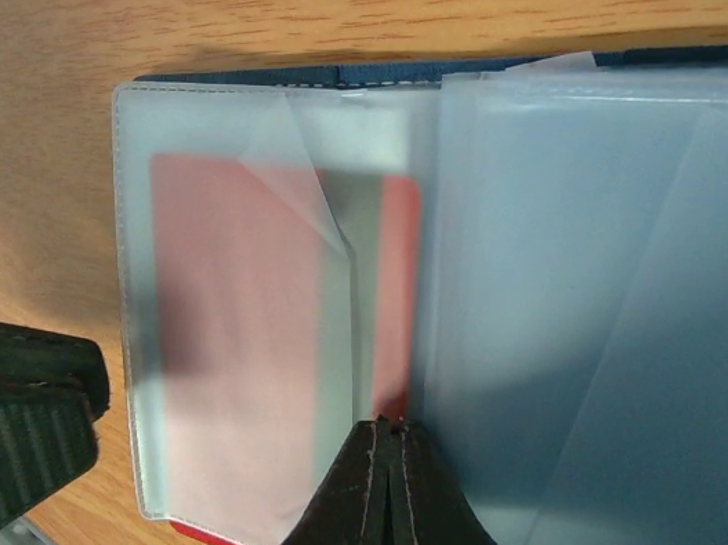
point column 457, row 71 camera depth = 0.080 m
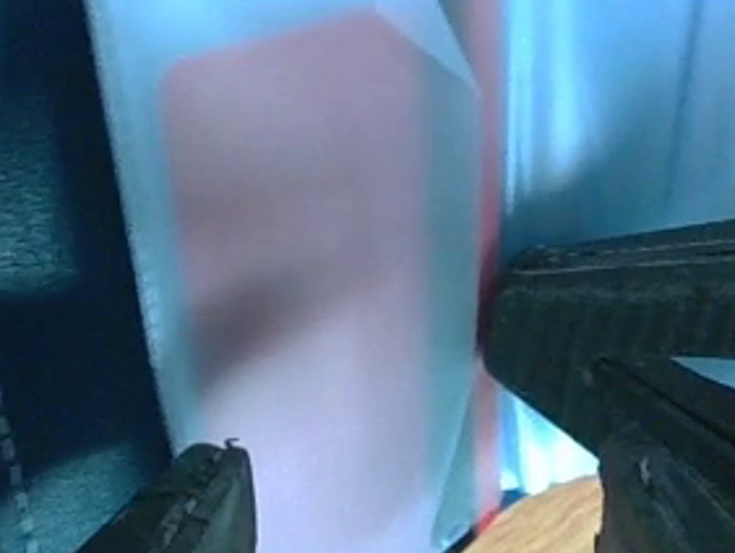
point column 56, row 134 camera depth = 0.099 m
